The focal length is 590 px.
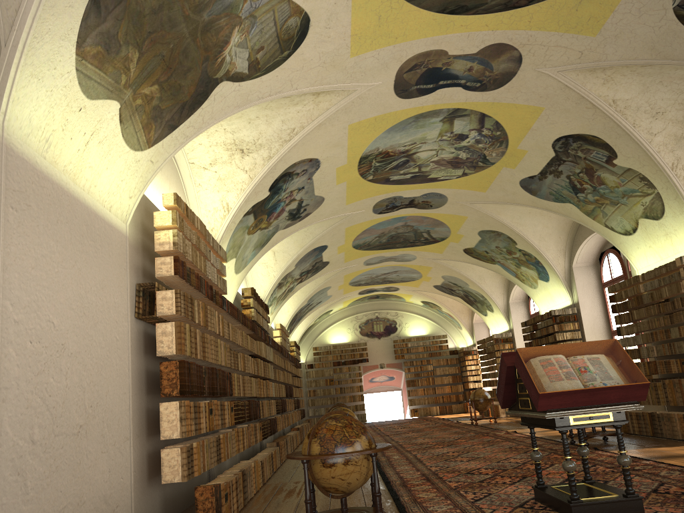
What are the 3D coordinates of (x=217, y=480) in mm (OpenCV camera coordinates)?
(-1877, 3198, 8924)

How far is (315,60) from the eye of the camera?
31.7 feet

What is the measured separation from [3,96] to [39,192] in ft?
3.15

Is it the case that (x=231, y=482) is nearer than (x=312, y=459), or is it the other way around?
(x=312, y=459)

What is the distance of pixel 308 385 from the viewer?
119 ft

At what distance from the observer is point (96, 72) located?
6.25m

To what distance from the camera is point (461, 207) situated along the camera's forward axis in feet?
63.8

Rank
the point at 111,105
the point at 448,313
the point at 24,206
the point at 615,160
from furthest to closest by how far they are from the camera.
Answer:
the point at 448,313
the point at 615,160
the point at 111,105
the point at 24,206

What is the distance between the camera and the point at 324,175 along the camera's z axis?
14.7 m

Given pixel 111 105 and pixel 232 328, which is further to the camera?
pixel 232 328

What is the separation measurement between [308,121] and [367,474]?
722cm

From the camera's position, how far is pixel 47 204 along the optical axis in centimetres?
584

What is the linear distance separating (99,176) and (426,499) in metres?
6.30

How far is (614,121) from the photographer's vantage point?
40.4 feet

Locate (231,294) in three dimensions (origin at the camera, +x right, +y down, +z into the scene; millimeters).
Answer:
(-2904, 698, 15560)

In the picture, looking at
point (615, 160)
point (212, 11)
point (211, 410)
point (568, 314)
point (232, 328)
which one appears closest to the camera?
point (212, 11)

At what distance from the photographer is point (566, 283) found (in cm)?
2072

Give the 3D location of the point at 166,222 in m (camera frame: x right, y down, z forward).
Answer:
(-2.56, -0.67, 8.66)

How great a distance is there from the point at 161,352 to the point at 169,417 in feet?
2.96

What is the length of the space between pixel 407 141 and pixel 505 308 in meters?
16.2

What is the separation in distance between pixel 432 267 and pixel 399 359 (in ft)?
36.4

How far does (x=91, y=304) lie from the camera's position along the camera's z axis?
669 cm

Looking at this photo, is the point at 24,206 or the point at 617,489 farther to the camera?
the point at 617,489
